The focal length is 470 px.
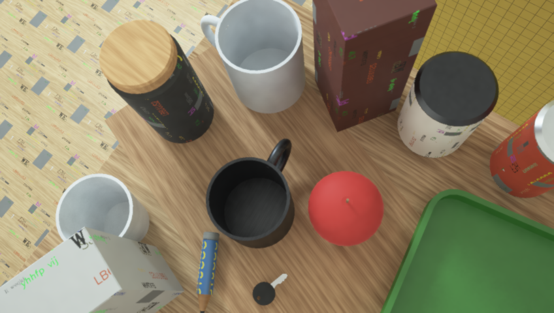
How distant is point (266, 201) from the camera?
20.43 inches

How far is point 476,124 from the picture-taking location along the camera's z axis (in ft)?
1.388

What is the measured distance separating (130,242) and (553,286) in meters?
0.414

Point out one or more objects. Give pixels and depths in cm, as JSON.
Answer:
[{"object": "can", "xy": [447, 103], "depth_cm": 42.0}, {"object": "marker", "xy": [207, 268], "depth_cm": 49.2}, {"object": "cup", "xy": [101, 208], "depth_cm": 52.0}, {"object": "jar", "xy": [157, 80], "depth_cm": 40.7}]

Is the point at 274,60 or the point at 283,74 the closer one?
the point at 283,74

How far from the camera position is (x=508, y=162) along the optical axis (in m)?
0.457

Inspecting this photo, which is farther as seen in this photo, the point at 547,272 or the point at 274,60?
the point at 274,60

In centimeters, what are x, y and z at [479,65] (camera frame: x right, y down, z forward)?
(18.3, -8.2, 42.7)

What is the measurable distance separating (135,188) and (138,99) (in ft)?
0.500

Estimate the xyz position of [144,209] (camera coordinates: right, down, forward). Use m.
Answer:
(-0.145, 0.058, 0.518)

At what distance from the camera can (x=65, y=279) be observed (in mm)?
353

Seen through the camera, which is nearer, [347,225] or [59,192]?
[347,225]

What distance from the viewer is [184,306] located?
1.640 ft

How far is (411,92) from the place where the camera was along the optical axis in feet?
1.454

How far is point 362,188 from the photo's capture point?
45.2 cm

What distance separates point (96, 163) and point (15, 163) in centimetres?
24.1

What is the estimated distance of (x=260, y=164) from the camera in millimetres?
467

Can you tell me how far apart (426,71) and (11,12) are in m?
1.498
